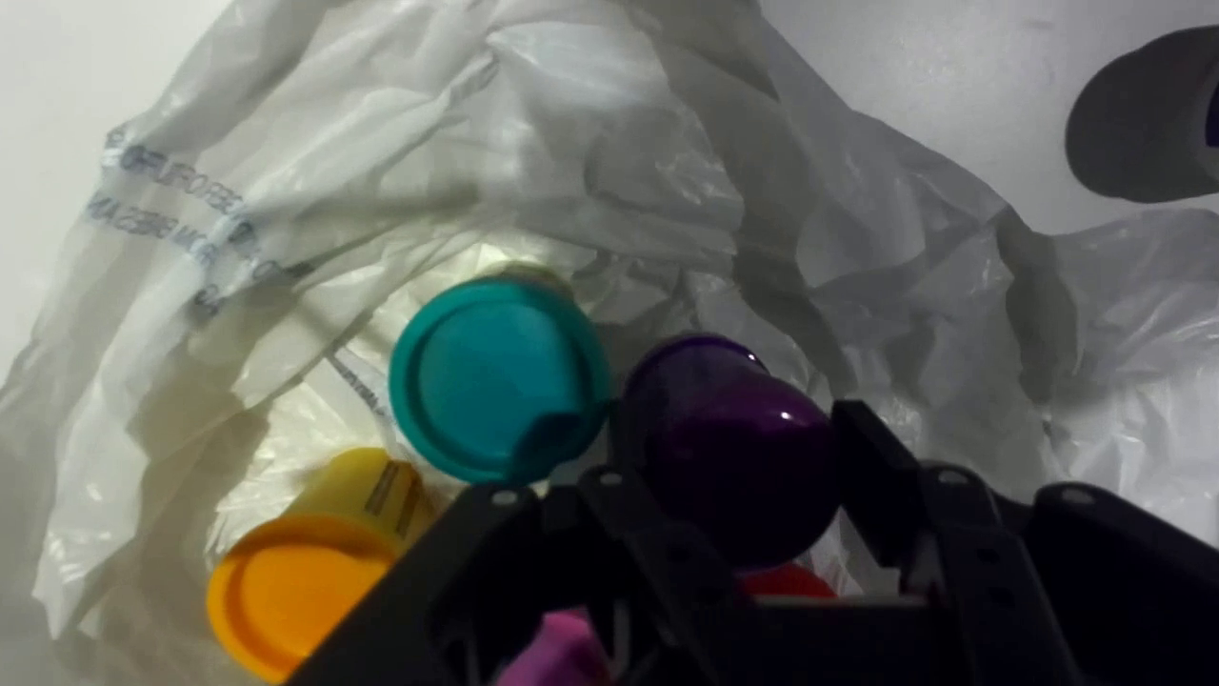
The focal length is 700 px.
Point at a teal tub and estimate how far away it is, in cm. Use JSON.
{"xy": [500, 381], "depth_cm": 16.0}
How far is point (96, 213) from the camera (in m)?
0.139
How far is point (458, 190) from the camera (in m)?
0.173
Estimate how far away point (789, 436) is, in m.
0.150
